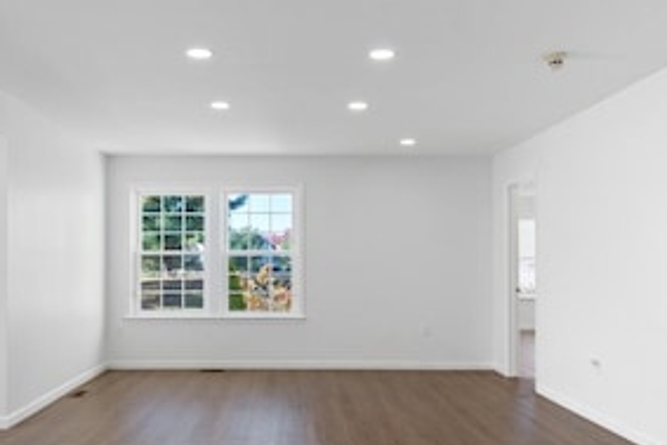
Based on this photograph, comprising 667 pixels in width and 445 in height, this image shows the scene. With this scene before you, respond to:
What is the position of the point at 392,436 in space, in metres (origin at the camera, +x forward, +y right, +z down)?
(4.83, 0.42, 1.58)

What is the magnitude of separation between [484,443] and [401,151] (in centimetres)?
383

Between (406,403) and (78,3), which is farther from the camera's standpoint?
(406,403)

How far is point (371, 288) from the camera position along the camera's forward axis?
7.89 metres

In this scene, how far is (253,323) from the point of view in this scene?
7.81 m

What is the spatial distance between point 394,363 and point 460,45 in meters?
4.73

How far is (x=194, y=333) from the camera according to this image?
7.73 metres

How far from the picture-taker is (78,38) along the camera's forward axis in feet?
12.1

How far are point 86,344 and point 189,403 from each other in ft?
5.69

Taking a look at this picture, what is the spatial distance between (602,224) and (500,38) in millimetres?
2111

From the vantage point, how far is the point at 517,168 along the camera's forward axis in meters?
7.22

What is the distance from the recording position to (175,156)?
25.6ft

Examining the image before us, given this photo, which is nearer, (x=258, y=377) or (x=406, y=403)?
(x=406, y=403)

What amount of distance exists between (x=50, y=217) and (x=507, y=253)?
15.7ft

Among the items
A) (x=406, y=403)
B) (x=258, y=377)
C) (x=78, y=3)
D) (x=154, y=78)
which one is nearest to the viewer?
(x=78, y=3)

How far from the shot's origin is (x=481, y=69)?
14.5 feet

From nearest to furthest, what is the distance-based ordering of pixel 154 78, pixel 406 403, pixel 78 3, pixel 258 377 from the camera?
pixel 78 3, pixel 154 78, pixel 406 403, pixel 258 377

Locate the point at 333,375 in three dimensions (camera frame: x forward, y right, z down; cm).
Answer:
(736, -2, 173)

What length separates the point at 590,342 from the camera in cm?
547

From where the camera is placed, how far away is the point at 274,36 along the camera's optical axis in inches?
146

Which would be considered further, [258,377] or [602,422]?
[258,377]

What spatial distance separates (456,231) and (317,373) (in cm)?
232

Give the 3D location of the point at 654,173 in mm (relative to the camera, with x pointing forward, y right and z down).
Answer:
(4573, 2080, -306)
